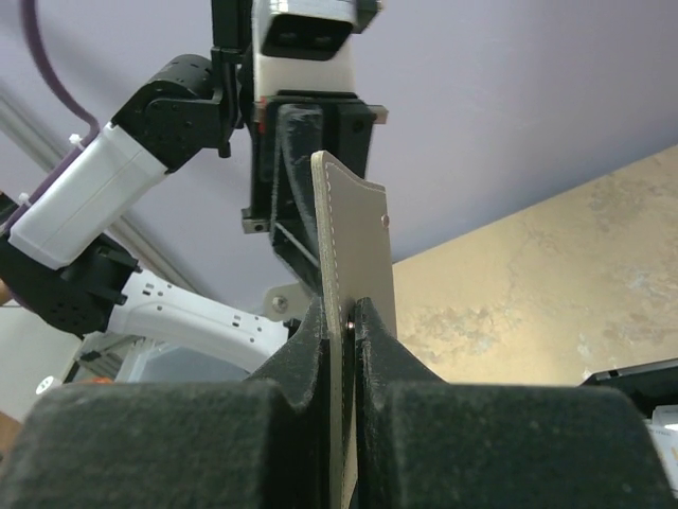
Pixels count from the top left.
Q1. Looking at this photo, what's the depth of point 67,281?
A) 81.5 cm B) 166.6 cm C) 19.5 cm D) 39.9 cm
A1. D

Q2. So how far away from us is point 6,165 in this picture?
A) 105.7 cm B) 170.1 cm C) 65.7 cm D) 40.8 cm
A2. C

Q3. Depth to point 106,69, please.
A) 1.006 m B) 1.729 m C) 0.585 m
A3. C

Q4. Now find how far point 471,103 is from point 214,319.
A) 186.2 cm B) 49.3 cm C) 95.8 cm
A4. B

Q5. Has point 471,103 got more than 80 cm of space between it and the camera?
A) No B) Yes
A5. A

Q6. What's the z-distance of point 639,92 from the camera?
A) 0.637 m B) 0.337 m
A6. A

